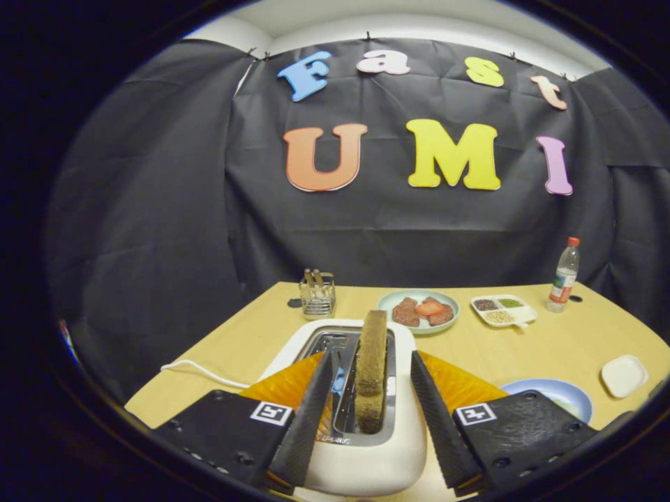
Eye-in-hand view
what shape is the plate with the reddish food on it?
round
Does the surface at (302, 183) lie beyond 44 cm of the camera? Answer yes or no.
Yes
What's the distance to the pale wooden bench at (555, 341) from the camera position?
26 cm
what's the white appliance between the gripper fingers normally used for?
toasting bread
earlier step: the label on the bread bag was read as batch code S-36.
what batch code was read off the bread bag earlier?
the batch code was S-36.
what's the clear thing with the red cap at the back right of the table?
it's a plastic bottle.
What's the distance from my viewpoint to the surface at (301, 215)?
85 cm
